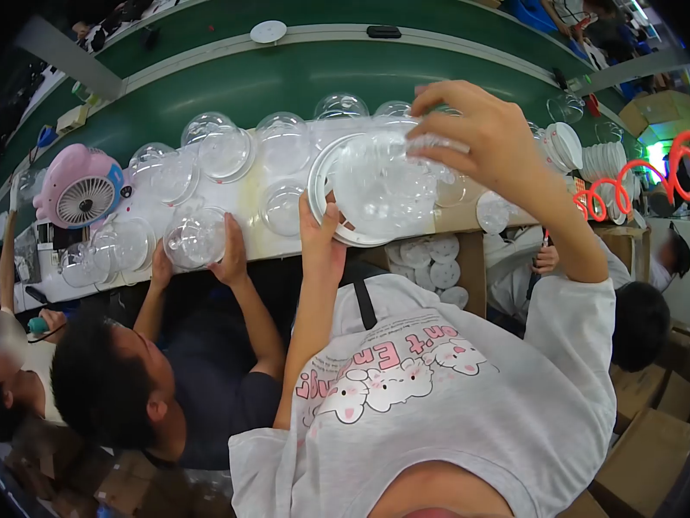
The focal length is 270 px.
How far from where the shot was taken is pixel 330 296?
36.0 centimetres

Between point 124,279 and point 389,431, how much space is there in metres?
0.77

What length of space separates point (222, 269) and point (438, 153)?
512mm

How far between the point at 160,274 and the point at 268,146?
15.88 inches

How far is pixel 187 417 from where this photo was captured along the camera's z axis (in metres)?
0.38

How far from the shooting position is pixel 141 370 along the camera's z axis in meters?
0.29

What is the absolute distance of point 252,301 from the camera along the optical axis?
61.3cm

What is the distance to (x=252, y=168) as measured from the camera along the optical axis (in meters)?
0.60

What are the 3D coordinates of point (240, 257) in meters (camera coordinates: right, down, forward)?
(-0.238, -0.007, 0.576)

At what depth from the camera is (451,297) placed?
0.94 m

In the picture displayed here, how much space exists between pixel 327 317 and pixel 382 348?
91 millimetres

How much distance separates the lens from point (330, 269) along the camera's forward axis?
343 millimetres

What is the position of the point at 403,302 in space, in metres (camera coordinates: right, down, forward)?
(0.114, 0.084, 0.506)

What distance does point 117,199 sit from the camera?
49.8 cm

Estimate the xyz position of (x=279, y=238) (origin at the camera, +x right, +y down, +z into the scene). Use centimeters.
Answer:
(-15.5, -4.9, 61.7)

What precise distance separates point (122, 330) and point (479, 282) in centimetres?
102.4

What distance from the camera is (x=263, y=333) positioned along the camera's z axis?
62.2 centimetres
